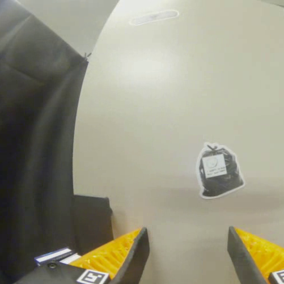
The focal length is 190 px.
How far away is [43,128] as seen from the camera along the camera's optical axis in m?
0.680

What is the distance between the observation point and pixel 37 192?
0.631 metres

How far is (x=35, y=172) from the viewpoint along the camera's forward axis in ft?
2.091

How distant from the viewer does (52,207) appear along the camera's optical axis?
66.6cm

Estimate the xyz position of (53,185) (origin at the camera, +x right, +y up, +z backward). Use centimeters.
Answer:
(-37.7, -19.1, -69.3)

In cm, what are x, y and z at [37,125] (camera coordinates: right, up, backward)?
(-42.1, 8.0, -65.1)

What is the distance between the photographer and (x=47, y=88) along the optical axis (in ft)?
2.217

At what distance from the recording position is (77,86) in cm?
82.1

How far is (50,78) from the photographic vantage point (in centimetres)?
67.8

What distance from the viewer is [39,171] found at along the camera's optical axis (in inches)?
25.70

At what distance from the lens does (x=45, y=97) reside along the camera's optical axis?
674mm

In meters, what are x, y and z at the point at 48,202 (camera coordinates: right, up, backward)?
(-0.402, -0.264, -0.661)
